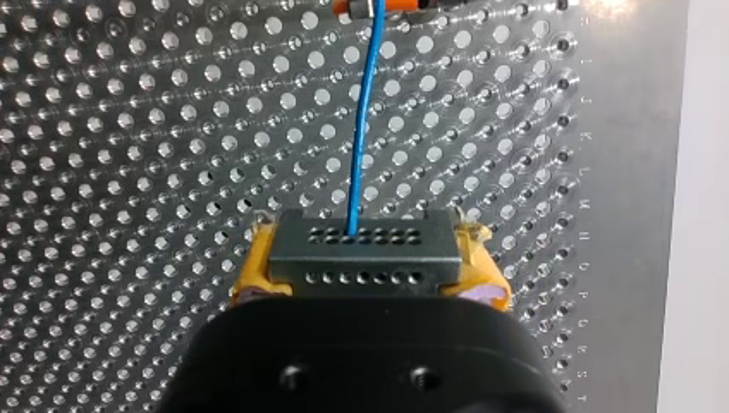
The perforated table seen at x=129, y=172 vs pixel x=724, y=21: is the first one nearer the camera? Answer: No.
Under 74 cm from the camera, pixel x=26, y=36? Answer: Yes.
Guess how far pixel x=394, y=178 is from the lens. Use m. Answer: 0.306 m.
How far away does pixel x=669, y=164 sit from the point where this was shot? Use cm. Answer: 28.8 cm.
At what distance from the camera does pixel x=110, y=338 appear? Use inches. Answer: 14.7 in.
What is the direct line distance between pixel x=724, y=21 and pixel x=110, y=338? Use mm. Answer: 428 mm.
